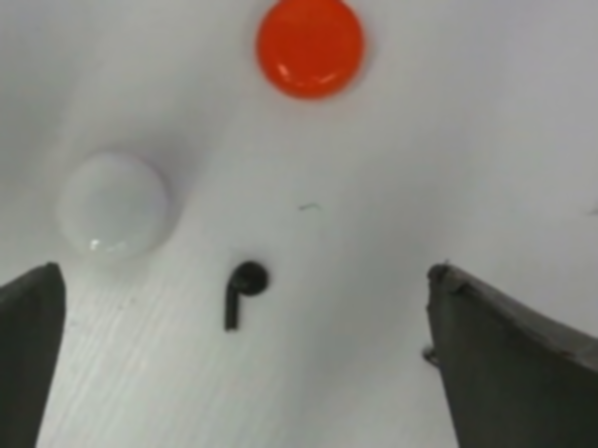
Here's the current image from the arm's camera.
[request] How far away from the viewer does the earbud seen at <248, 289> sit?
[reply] 11.1 inches
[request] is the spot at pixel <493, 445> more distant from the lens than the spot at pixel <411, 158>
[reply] no
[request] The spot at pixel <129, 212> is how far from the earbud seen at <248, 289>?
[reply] 2.4 inches
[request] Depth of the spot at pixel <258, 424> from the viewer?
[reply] 11.1 inches
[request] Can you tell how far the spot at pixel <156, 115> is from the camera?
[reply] 11.7 inches
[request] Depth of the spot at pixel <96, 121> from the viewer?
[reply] 11.7 inches
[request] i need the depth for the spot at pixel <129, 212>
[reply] 10.7 inches
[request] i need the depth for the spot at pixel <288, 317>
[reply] 11.3 inches
